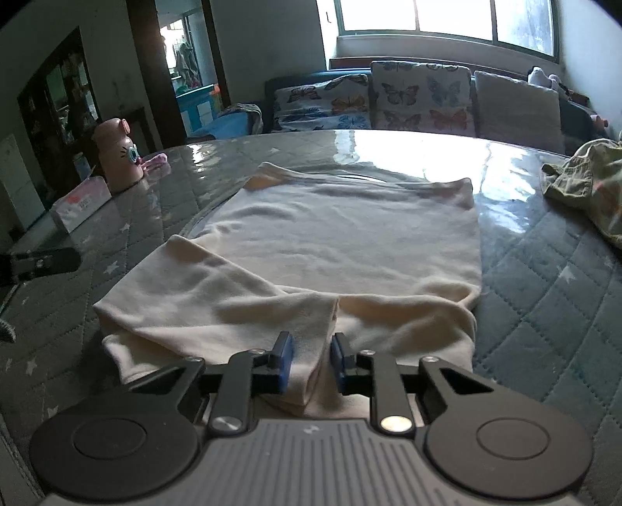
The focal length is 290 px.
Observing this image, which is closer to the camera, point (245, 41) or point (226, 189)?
point (226, 189)

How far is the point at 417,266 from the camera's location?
0.741 ft

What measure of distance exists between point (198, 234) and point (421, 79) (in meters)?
1.666

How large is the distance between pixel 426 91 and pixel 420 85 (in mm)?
50

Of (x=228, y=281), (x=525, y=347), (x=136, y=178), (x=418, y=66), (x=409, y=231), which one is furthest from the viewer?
(x=418, y=66)

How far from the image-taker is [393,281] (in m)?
0.219

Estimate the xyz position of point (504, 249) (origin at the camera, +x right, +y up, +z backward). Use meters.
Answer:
(0.182, 0.019, -0.228)

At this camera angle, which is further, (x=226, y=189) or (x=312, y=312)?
(x=226, y=189)

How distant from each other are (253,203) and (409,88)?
157.3 centimetres

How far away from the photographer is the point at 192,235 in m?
0.316

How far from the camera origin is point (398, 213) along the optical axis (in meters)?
0.287

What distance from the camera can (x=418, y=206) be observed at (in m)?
0.294

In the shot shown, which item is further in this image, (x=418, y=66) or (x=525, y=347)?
(x=418, y=66)

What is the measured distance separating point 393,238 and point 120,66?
316.0cm

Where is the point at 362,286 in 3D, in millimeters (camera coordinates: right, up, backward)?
(40, -13, -219)

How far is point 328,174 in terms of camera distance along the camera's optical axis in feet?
1.252

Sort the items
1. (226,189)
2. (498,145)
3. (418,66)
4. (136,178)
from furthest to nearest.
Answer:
1. (418,66)
2. (136,178)
3. (498,145)
4. (226,189)

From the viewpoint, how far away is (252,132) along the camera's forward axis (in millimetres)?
1616

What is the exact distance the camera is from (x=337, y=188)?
1.116ft

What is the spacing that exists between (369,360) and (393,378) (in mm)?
17

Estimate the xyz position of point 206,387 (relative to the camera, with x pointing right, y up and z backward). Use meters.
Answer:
(-0.033, -0.037, -0.081)

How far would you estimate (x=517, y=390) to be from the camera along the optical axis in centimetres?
13.5

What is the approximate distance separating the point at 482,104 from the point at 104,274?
190.9cm
